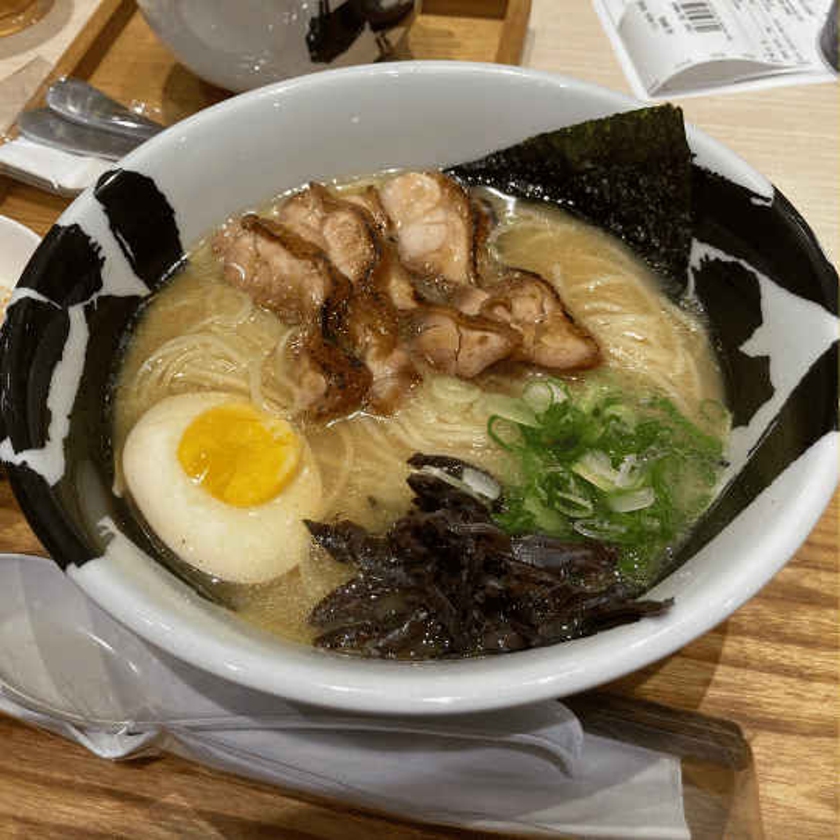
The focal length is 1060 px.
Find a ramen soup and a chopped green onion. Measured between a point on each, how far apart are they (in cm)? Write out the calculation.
Ramen soup: pixel (403, 378), depth ≈ 28.1 cm
Chopped green onion: pixel (605, 467), depth ≈ 25.3 cm
Offset in the image plane ≈ 5.4 cm
Depth offset = 28.1 - 25.3 = 2.8 cm
Total distance = sqrt(offset in the image plane^2 + depth offset^2) = sqrt(5.4^2 + 2.8^2) = 6.1 cm
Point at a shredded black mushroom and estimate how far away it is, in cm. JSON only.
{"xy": [464, 582], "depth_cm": 23.3}
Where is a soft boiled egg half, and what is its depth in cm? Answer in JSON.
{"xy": [223, 484], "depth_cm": 25.9}
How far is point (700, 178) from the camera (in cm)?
27.8
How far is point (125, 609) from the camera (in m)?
0.210
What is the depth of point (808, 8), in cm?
41.5
